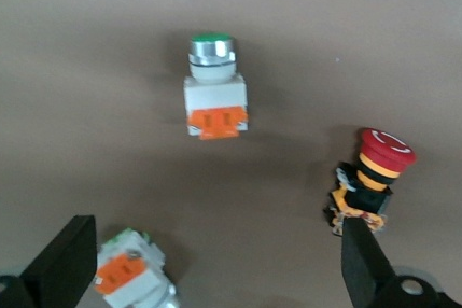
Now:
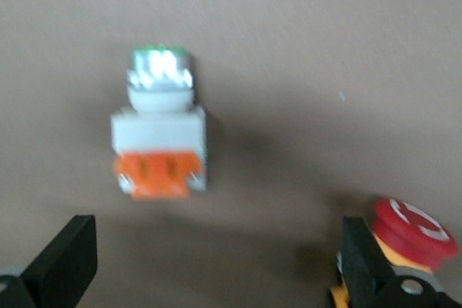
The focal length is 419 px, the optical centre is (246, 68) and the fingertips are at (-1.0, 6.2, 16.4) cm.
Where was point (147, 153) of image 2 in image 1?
[209, 109]
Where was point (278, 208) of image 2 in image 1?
[294, 139]
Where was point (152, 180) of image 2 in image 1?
[213, 127]
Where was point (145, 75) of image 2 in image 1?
[203, 55]
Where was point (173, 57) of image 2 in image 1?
[222, 41]
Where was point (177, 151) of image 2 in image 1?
[229, 106]
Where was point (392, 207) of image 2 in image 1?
[373, 134]
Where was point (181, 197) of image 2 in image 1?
[233, 135]
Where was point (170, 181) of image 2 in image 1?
[226, 126]
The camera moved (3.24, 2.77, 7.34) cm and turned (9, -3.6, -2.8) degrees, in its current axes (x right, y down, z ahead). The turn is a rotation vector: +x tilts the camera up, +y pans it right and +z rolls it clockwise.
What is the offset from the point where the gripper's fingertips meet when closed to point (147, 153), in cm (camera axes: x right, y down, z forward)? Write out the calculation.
Same point in image 1: (209, 109)
Lens distortion: small
With the camera's turn undone = (209, 109) rotated by (-9, 3.6, 2.8) degrees = (231, 175)
Parallax in x = 231 - 147 = 84 px
Pixels from centre = 231 - 246 = -15 px
Depth = (focal length * move right - pixels from centre * move ahead) / parallax = (419 * 3.24 - (-15) * 7.34) / 84 = (1357.56 - (-110.1)) / 84 = 1467.66 / 84 = 17.5 cm
Right of the camera = (x - centre x) * depth / focal length = (147 - 246) * 17.5 / 419 = -4.1 cm
Down from the camera = (y - centre y) * depth / focal length = (153 - 68) * 17.5 / 419 = 3.6 cm
From the fingertips = (right, down, depth) - fingertips = (-4.1, 3.6, 17.5) - (-1.0, 6.2, 16.4) = (-3.1, -2.6, 1.1) cm
Between the fingers? no
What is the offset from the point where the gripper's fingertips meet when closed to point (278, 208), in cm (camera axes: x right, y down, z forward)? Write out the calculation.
Same point in image 1: (294, 139)
Lens distortion: small
With the camera's turn undone = (294, 139) rotated by (-9, 3.6, 2.8) degrees = (318, 213)
Parallax in x = 318 - 278 = 40 px
Pixels from centre = 318 - 246 = 72 px
Depth = (focal length * move right - pixels from centre * move ahead) / parallax = (419 * 3.24 - 72 * 7.34) / 40 = (1357.56 - 528.48) / 40 = 829.08 / 40 = 20.7 cm
Right of the camera = (x - centre x) * depth / focal length = (278 - 246) * 20.7 / 419 = 1.6 cm
Down from the camera = (y - centre y) * depth / focal length = (208 - 68) * 20.7 / 419 = 6.9 cm
From the fingertips = (right, down, depth) - fingertips = (1.6, 6.9, 20.7) - (-1.0, 6.2, 16.4) = (2.6, 0.7, 4.3) cm
Between the fingers? no
